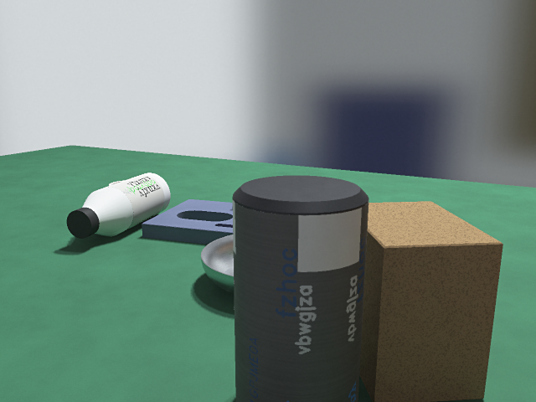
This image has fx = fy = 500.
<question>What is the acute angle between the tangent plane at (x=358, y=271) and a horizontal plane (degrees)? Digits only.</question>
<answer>90</answer>
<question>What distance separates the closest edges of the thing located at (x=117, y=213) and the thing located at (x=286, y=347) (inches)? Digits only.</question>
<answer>10.9</answer>
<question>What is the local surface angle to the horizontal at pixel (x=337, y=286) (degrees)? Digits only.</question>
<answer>90</answer>
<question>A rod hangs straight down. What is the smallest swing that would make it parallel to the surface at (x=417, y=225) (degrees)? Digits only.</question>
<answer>90</answer>
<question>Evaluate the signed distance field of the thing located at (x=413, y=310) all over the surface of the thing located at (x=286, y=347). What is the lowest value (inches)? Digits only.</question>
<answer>0.3</answer>
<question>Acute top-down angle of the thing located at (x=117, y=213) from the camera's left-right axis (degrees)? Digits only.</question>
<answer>73</answer>
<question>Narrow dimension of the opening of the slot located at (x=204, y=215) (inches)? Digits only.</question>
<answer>1.5</answer>
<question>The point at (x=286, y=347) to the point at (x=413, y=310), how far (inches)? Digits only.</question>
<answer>2.9</answer>
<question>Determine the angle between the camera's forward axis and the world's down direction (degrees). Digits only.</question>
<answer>76</answer>
